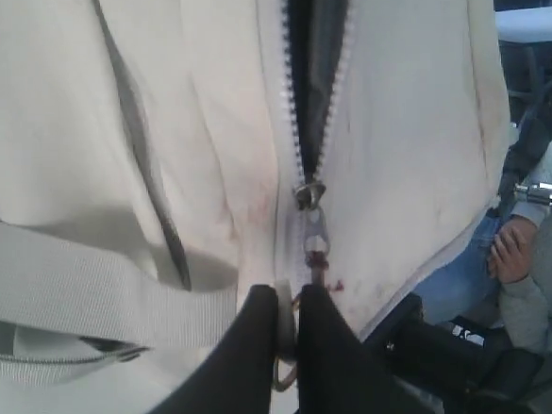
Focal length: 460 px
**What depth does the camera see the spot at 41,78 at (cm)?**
Approximately 19.0cm

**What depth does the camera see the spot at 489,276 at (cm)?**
Approximately 138.4cm

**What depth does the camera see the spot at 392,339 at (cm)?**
Approximately 53.8cm

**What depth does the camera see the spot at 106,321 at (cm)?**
Approximately 21.4cm

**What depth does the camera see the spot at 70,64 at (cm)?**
Approximately 18.8cm

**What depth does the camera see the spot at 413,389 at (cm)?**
Approximately 53.8cm

